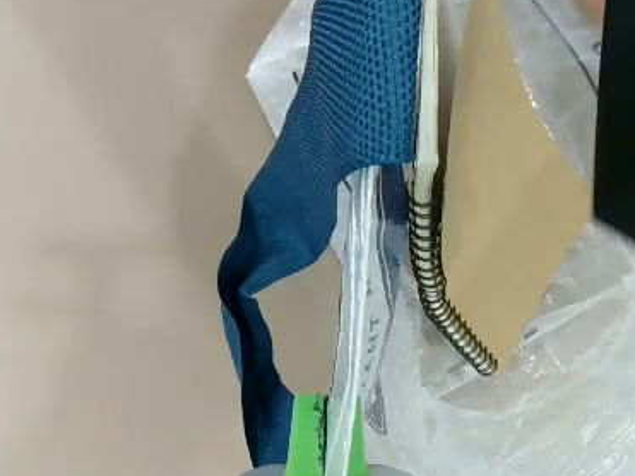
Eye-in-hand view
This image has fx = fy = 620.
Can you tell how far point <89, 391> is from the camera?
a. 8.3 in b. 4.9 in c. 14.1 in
c.
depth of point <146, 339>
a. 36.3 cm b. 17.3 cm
a.
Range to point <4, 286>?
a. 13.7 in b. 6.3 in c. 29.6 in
a.
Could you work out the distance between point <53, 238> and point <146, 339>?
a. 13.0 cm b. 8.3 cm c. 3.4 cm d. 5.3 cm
b.
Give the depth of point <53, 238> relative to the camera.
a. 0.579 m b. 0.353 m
b.
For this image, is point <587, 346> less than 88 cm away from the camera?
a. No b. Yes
b.
